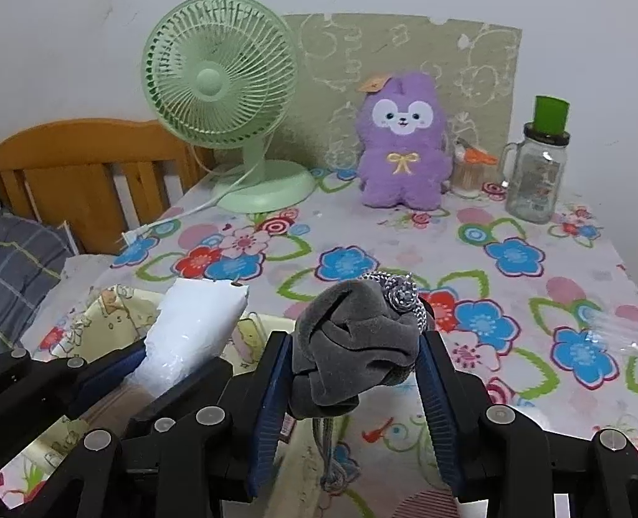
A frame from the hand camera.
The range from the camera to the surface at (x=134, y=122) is 71 cm.
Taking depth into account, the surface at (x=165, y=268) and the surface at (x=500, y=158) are 57 cm apart.
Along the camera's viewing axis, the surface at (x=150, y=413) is 11 cm out.
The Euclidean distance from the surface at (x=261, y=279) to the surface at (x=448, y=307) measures 21 cm.
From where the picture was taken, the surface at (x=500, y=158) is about 61 cm away.
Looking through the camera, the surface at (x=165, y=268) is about 47 cm away.
